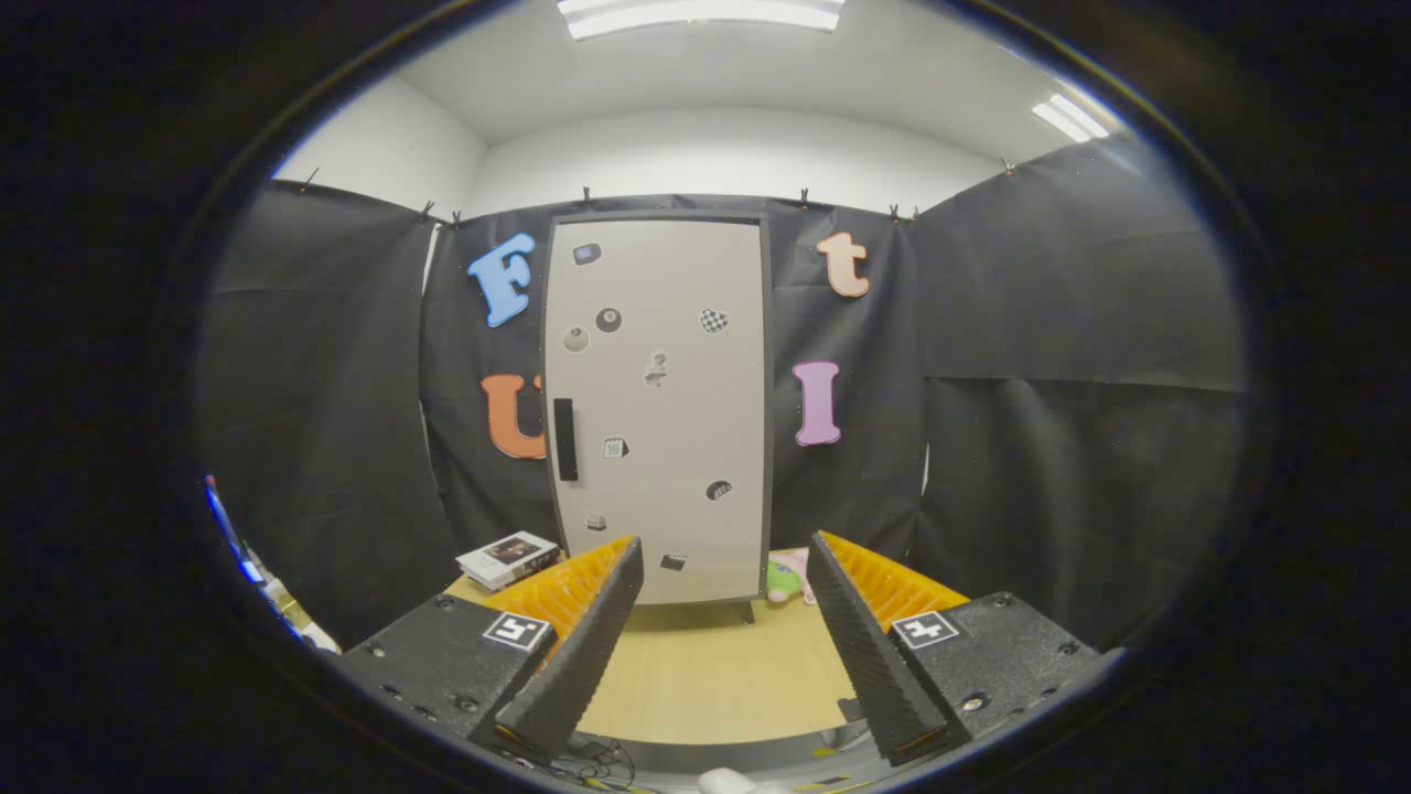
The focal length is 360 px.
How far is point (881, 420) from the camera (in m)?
1.144
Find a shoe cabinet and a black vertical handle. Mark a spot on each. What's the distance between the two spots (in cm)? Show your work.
Shoe cabinet: at (658, 409), depth ≈ 57.6 cm
Black vertical handle: at (564, 439), depth ≈ 55.5 cm
Gap in the image plane ≈ 16.9 cm
Depth gap = 57.6 - 55.5 = 2.1 cm
Total distance = √(gap in the image plane² + depth gap²) = √(16.9² + 2.1²) = 17.0 cm
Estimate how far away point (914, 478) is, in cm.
112.6
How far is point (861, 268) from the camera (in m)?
1.145
